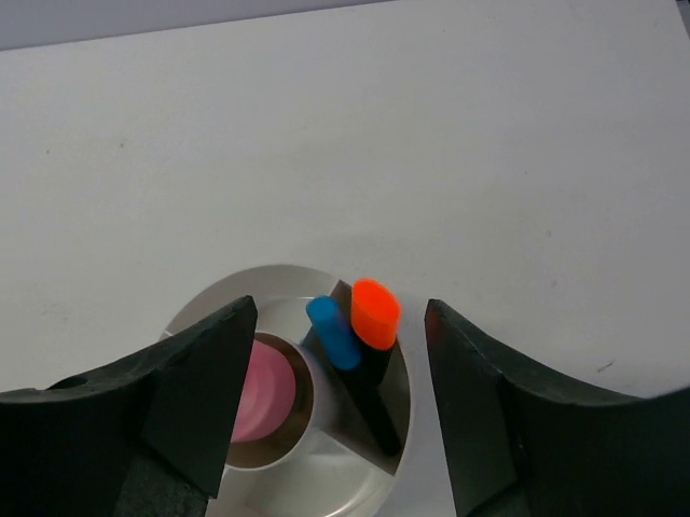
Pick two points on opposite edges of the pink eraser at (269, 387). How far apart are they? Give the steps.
Actual size ≈ 3.5 cm
Endpoints: (258, 438), (278, 351)
Size in pixels = √((278 − 258)² + (438 − 351)²) = 89 px
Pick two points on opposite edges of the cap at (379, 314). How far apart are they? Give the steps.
Actual size ≈ 2.2 cm
Endpoints: (350, 313), (399, 316)
Size in pixels = √((399 − 350)² + (316 − 313)²) = 49 px
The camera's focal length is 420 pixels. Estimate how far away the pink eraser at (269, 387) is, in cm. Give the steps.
Depth = focal length × actual size ÷ size in pixels = 420 × 3.5 ÷ 89 = 16.5 cm
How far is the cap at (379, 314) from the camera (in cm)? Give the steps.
Depth = focal length × actual size ÷ size in pixels = 420 × 2.2 ÷ 49 = 18.9 cm
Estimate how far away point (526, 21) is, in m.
0.394
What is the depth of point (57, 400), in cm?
6.1
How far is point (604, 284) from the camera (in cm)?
30.2
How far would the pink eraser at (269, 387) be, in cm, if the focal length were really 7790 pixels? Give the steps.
Depth = focal length × actual size ÷ size in pixels = 7790 × 3.5 ÷ 89 = 306.3 cm
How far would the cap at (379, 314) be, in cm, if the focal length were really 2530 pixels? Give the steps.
Depth = focal length × actual size ÷ size in pixels = 2530 × 2.2 ÷ 49 = 113.6 cm
